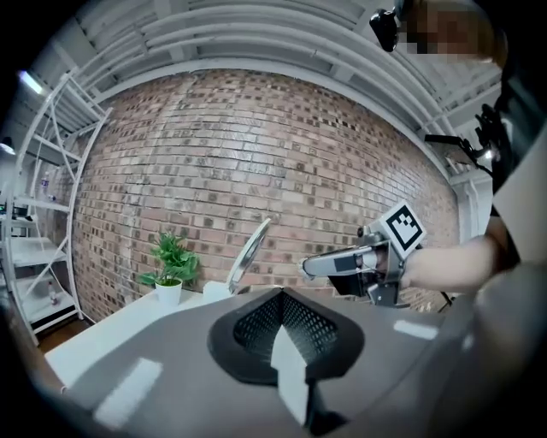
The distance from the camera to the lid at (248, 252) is 17cm.
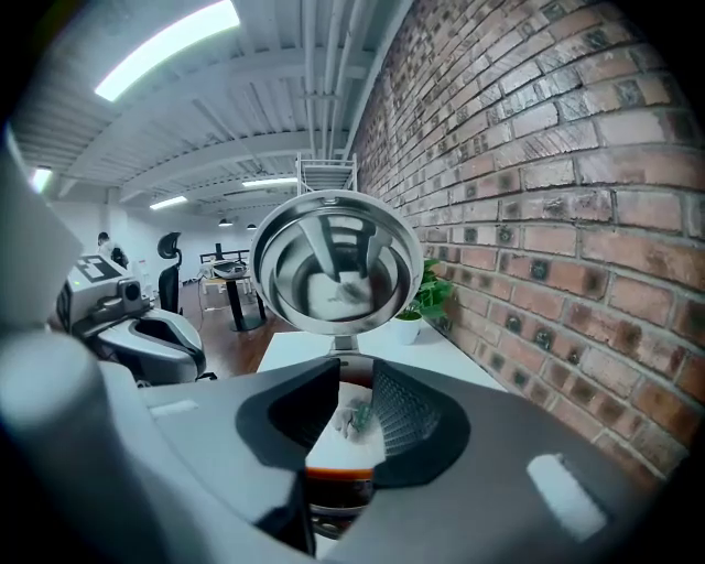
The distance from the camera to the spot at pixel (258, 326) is 211cm.
